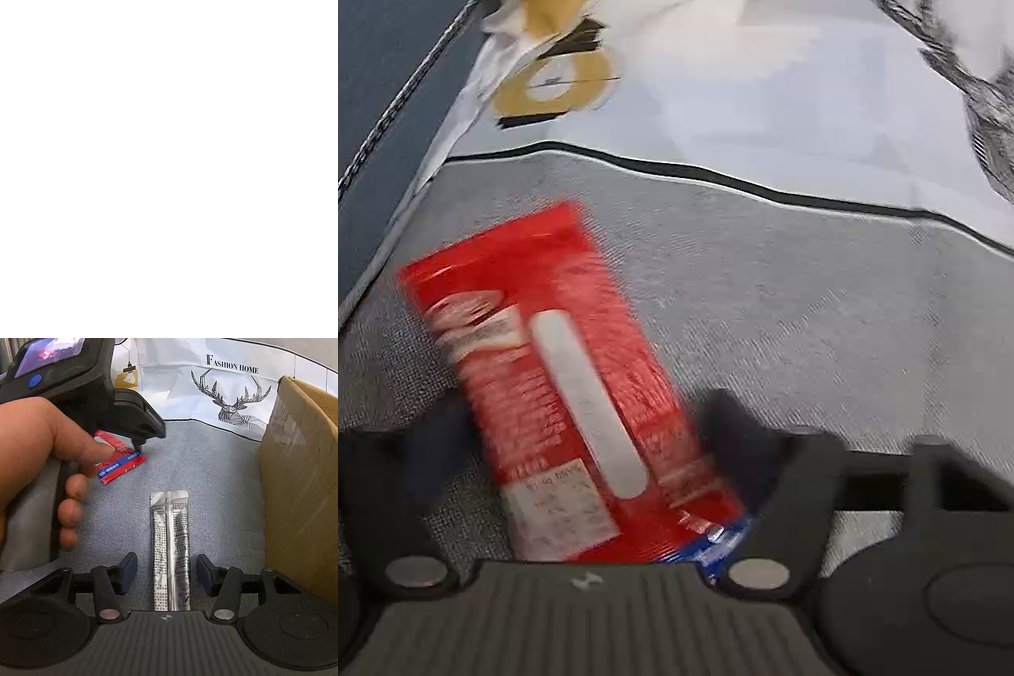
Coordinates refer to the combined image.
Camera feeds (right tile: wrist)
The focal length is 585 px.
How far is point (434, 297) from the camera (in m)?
0.16
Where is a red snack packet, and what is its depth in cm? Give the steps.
Position in the image: (553, 381)
Edges: (484, 438), (651, 353)
Size in the image = sqrt((651 - 484)**2 + (438 - 353)**2) = 187 px
True size ~ 4.8 cm
Depth = focal length * true size / size in the image = 585 * 4.8 / 187 = 15.0 cm
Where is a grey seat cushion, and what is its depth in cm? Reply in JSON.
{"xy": [844, 326], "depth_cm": 17.7}
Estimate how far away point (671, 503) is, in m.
0.13
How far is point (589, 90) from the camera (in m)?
0.24
